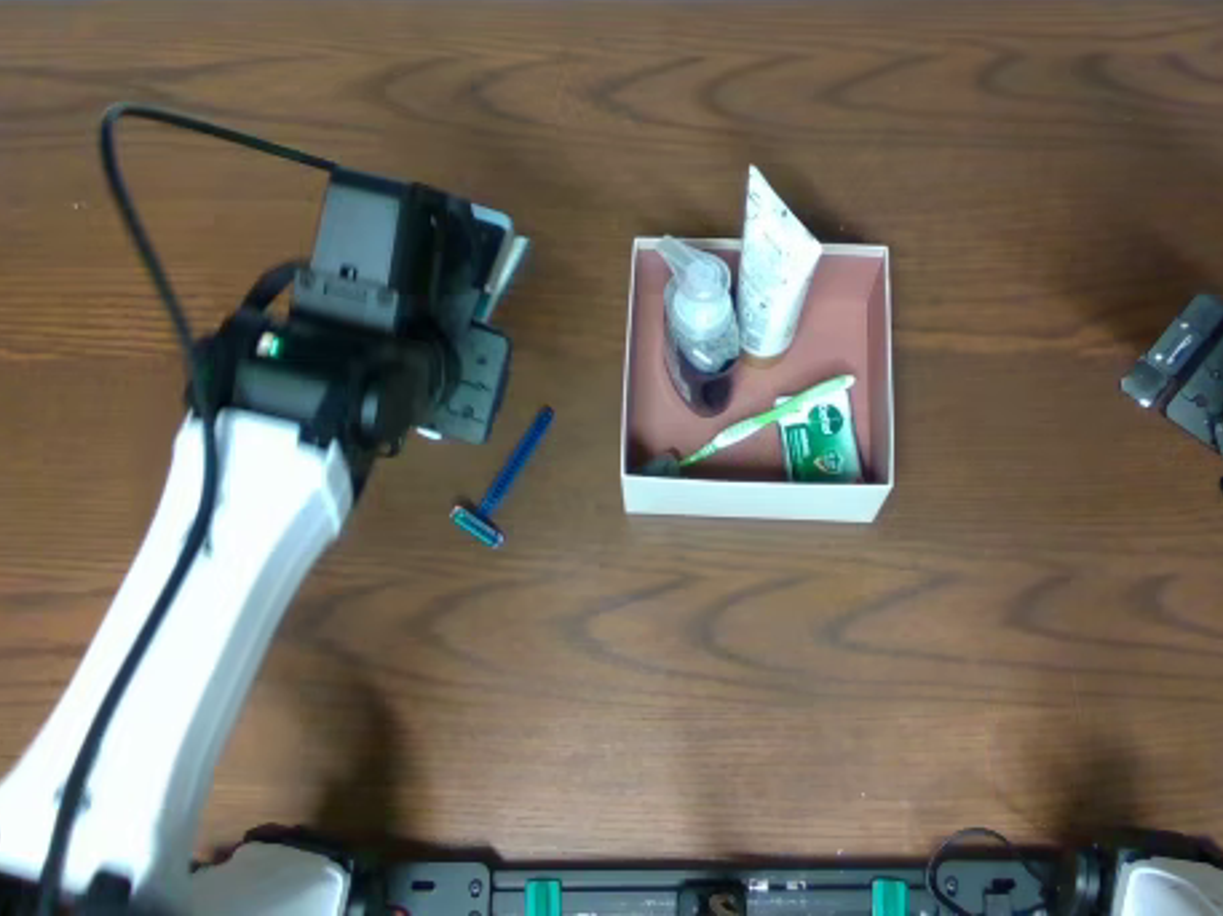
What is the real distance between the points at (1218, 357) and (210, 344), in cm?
50.1
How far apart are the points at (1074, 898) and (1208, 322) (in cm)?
33.6
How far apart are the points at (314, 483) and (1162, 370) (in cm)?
45.6
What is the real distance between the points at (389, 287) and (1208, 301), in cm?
42.9
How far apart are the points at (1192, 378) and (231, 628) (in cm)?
49.0
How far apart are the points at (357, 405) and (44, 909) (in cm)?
22.3
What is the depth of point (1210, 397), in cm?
64.2
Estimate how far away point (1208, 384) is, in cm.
64.1
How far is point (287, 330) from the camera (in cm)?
52.9
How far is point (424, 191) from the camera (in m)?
0.579
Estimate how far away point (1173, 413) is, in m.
0.647
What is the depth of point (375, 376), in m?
0.528
